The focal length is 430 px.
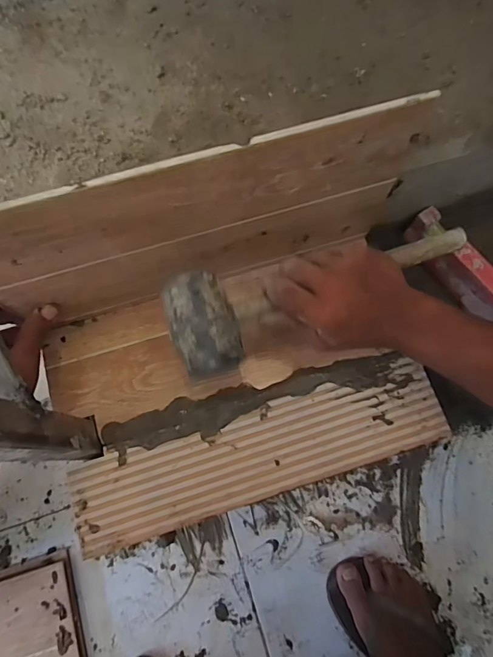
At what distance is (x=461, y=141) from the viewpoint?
417mm

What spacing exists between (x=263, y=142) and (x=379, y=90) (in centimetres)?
17.7

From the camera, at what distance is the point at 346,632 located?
58.8 cm

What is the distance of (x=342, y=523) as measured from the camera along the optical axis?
637mm

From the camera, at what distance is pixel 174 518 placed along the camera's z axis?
43.2cm

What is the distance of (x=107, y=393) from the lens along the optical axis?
46.6 centimetres

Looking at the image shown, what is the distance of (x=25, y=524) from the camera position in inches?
24.96

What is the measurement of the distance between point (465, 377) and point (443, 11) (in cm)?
36.7

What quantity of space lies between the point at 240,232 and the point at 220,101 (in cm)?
12.2

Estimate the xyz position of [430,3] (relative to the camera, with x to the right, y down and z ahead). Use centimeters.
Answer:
(18.8, -33.2, 43.9)

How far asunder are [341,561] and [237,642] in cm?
18.0

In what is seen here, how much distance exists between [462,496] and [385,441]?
293 millimetres

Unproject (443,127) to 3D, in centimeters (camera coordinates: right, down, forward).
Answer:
(18.4, -18.8, 40.1)

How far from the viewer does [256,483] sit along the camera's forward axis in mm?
442

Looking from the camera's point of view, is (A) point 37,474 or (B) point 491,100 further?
(A) point 37,474

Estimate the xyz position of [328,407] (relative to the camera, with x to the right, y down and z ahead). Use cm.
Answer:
(8.9, 8.5, 46.5)

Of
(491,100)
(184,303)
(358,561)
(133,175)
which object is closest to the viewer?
(133,175)

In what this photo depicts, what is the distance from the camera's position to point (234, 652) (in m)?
0.590

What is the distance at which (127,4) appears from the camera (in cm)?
43.5

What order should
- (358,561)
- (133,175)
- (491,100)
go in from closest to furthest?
(133,175) < (491,100) < (358,561)

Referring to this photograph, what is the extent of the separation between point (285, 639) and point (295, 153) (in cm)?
62.3

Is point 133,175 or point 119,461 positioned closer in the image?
point 133,175
